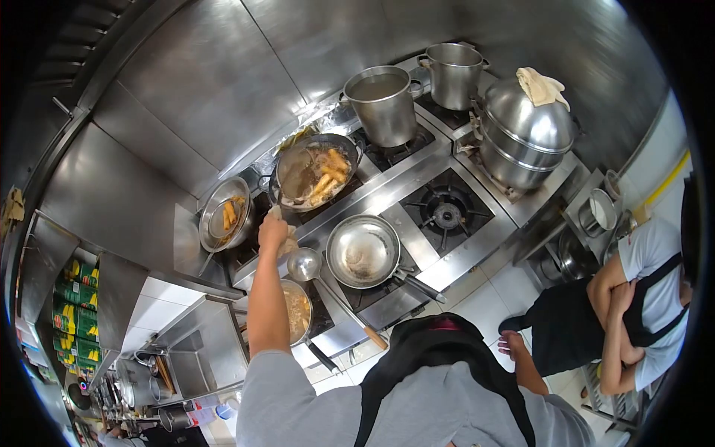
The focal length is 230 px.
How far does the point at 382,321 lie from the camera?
81.6 cm

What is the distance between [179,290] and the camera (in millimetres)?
696

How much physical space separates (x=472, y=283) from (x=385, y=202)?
1.012 metres

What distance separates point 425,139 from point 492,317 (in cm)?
123.5

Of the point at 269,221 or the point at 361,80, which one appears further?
the point at 361,80

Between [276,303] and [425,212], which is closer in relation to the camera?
[276,303]

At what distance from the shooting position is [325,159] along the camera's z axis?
0.942m

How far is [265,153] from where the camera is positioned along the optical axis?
97.7cm

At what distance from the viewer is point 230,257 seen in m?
0.998

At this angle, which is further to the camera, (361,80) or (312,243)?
(312,243)

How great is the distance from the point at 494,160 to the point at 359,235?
66.0 cm

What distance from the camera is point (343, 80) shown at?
40.23 inches

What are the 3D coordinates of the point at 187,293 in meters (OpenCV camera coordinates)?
(-0.706, 0.290, 0.732)

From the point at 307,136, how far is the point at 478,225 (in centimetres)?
85.1

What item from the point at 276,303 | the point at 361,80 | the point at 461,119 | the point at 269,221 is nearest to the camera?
the point at 276,303

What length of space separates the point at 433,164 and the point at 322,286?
71.2 cm

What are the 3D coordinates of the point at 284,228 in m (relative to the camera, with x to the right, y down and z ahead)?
(-0.199, 0.012, 0.602)

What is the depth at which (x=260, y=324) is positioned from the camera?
1.314 ft

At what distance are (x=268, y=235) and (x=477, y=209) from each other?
0.798 metres

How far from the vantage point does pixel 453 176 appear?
3.154 feet

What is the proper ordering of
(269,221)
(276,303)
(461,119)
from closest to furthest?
(276,303)
(269,221)
(461,119)

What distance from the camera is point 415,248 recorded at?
2.869ft

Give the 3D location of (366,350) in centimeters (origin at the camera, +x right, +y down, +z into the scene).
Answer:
(7.4, 95.4, 155.0)
